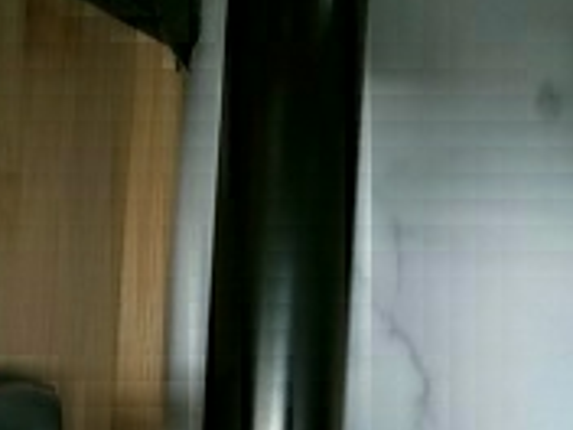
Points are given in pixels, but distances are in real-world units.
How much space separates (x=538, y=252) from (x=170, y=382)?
0.086 m

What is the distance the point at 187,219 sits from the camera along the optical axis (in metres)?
0.226

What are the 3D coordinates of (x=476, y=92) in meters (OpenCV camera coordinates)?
(0.043, -0.027, 0.230)

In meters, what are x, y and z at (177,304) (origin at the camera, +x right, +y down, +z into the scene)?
(-0.024, 0.020, 0.222)

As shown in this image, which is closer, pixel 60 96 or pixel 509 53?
pixel 60 96

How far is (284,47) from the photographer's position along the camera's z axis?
0.145m

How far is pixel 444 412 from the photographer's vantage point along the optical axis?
224mm

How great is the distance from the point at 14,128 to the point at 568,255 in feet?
0.402

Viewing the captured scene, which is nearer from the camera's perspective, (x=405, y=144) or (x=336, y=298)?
(x=336, y=298)

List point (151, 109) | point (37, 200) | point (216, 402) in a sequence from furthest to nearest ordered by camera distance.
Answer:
point (151, 109), point (37, 200), point (216, 402)

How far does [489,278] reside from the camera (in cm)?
22.5

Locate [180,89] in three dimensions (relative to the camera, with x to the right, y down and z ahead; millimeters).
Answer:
(-24, -28, 228)

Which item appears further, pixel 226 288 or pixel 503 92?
pixel 503 92

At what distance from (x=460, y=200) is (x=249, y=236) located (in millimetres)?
96

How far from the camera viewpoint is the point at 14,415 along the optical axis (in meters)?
0.154

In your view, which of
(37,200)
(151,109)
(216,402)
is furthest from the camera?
(151,109)

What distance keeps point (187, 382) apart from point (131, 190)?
4.5 centimetres

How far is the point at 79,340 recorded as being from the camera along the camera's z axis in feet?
0.619

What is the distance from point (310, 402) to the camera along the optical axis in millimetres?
142

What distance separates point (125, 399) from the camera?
0.207m

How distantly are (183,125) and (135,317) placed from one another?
4.6cm

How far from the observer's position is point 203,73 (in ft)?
0.760
